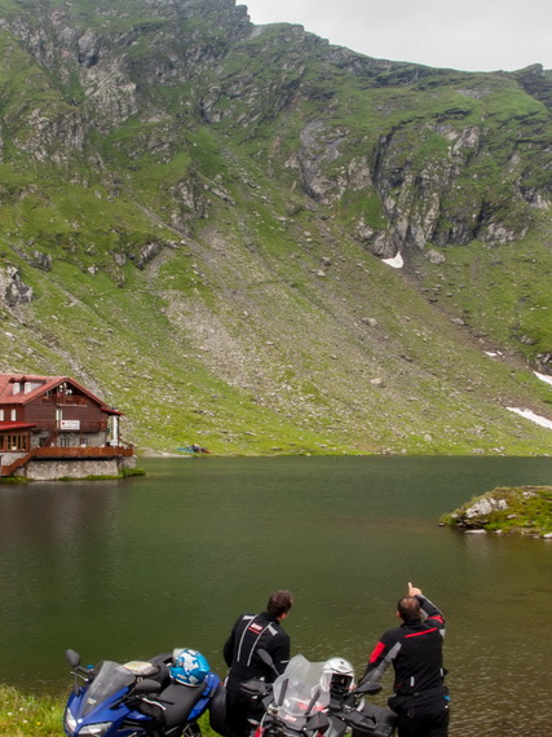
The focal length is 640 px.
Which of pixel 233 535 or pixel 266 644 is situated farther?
pixel 233 535

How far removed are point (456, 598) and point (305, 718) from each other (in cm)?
2416

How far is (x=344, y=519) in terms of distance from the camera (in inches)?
2076

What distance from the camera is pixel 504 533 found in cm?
4834

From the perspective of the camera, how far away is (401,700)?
9.61 m

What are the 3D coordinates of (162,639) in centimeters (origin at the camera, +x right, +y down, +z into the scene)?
(-409, 982, 2210)

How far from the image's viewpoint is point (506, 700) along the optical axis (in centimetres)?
1818

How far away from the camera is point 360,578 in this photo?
32.7 m

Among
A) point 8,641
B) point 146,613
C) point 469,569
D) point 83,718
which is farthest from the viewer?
point 469,569

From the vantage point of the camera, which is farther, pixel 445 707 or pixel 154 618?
pixel 154 618

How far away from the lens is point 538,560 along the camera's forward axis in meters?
39.5

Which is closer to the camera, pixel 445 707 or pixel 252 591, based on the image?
pixel 445 707

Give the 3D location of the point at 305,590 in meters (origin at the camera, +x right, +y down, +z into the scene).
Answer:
(1.41, 10.78, 30.14)

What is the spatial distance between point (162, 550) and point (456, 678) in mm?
22682

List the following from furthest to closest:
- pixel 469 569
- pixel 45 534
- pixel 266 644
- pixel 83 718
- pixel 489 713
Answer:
1. pixel 45 534
2. pixel 469 569
3. pixel 489 713
4. pixel 266 644
5. pixel 83 718

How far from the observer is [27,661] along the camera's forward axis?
19570 millimetres

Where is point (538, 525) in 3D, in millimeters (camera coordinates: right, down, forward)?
(19712, 12099, 48792)

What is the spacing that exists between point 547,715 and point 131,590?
18.7 m

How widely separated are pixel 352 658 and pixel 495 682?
440cm

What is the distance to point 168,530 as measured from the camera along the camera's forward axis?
148 feet

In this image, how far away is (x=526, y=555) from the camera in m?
41.0

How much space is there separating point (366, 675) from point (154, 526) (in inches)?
1559

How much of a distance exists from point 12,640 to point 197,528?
81.9 feet
